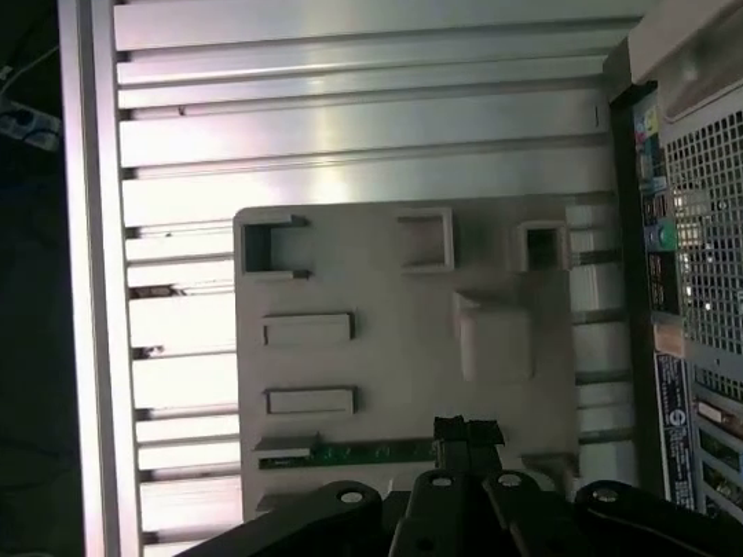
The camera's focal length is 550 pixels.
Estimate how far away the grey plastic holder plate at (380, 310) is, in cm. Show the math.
Physical size ≈ 21.4 cm
Opposite edges: (239, 363), (571, 349)
Apparent size = √((571 − 239)² + (363 − 349)²) = 332 px
Distance from the camera = focal length × physical size / apparent size = 550 × 21.4 / 332 = 35.5 cm
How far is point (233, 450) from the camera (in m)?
0.35
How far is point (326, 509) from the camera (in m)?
0.10
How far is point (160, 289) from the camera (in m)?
0.36
